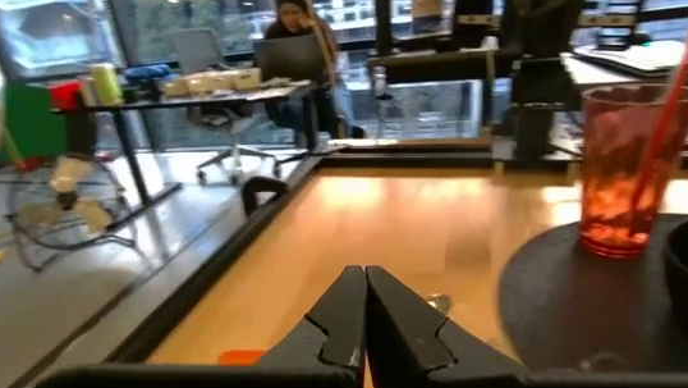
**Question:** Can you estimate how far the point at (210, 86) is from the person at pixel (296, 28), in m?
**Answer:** 0.59

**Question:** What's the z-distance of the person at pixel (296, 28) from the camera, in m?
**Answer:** 2.40

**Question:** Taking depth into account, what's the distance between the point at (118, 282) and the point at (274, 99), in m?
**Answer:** 1.19

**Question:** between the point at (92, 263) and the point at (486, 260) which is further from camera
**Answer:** point at (92, 263)

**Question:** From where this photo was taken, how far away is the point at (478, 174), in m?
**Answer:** 0.68

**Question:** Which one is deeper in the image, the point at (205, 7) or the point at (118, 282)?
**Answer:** point at (205, 7)

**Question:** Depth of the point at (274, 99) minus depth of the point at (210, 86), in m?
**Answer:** -0.31

